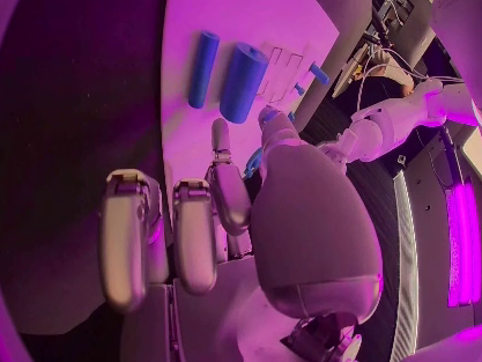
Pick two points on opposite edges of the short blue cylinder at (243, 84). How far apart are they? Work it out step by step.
Actual size ≈ 2.9 cm
Endpoints: (226, 78), (257, 89)
Size in pixels = √((257 − 226)² + (89 − 78)²) = 33 px
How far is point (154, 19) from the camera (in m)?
0.066
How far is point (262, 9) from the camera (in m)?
0.115
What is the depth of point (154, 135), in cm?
12.3
